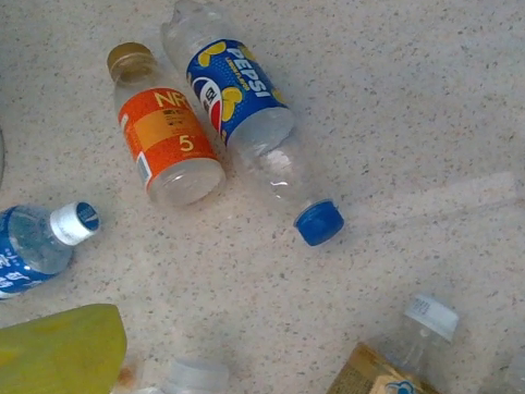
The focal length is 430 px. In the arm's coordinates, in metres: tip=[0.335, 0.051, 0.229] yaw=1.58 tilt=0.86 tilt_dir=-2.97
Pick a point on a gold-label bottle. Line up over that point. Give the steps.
Gold-label bottle: at (395, 391)
Spot straight below the gripper: (391, 333)
Error right in the image ≈ 0.005 m
Error up in the image ≈ -0.028 m
Image right, in the arm's axes = (cos(yaw), sin(yaw)) = (cos(1.58), sin(1.58)) = (-0.009, 1.000)
Image up, in the arm's axes = (-sin(yaw), cos(yaw)) = (-1.000, -0.009)
Move = error right * image right + error up * image up = 0.005 * (-0.009, 1.000) + (-0.028) * (-1.000, -0.009) = (0.028, 0.005) m
New position = tip + move = (0.335, 0.051) + (0.028, 0.005) = (0.363, 0.056) m
Distance to move = sqrt(0.028^2 + 0.005^2) = 0.028 m
Already lined up (within 0.02 m)? 0.028 >= 0.02, so no
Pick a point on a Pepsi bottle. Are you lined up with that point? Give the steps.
Pepsi bottle: at (243, 108)
Spot straight below the gripper: (391, 333)
Error right in the image ≈ -0.092 m
Error up in the image ≈ 0.151 m
Image right, in the arm's axes = (cos(yaw), sin(yaw)) = (cos(1.58), sin(1.58)) = (-0.009, 1.000)
Image up, in the arm's axes = (-sin(yaw), cos(yaw)) = (-1.000, -0.009)
Move = error right * image right + error up * image up = -0.092 * (-0.009, 1.000) + 0.151 * (-1.000, -0.009) = (-0.150, -0.093) m
New position = tip + move = (0.335, 0.051) + (-0.150, -0.093) = (0.185, -0.042) m
Distance to move = sqrt((-0.150)^2 + (-0.093)^2) = 0.176 m
Lined up (within 0.02 m)? 0.176 >= 0.02, so no
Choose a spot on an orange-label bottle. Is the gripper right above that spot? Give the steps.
Orange-label bottle: at (167, 135)
Spot straight below the gripper: (391, 333)
Error right in the image ≈ -0.151 m
Error up in the image ≈ 0.137 m
Image right, in the arm's axes = (cos(yaw), sin(yaw)) = (cos(1.58), sin(1.58)) = (-0.009, 1.000)
Image up, in the arm's axes = (-sin(yaw), cos(yaw)) = (-1.000, -0.009)
Move = error right * image right + error up * image up = -0.151 * (-0.009, 1.000) + 0.137 * (-1.000, -0.009) = (-0.136, -0.152) m
New position = tip + move = (0.335, 0.051) + (-0.136, -0.152) = (0.199, -0.101) m
Distance to move = sqrt((-0.136)^2 + (-0.152)^2) = 0.204 m
Lined up (within 0.02 m)? 0.204 >= 0.02, so no
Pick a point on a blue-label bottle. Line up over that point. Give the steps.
Blue-label bottle: at (20, 244)
Spot straight below the gripper: (391, 333)
Error right in the image ≈ -0.262 m
Error up in the image ≈ 0.062 m
Image right, in the arm's axes = (cos(yaw), sin(yaw)) = (cos(1.58), sin(1.58)) = (-0.009, 1.000)
Image up, in the arm's axes = (-sin(yaw), cos(yaw)) = (-1.000, -0.009)
Move = error right * image right + error up * image up = -0.262 * (-0.009, 1.000) + 0.062 * (-1.000, -0.009) = (-0.060, -0.263) m
New position = tip + move = (0.335, 0.051) + (-0.060, -0.263) = (0.275, -0.212) m
Distance to move = sqrt((-0.060)^2 + (-0.263)^2) = 0.270 m
Already lined up (within 0.02 m)? 0.270 >= 0.02, so no
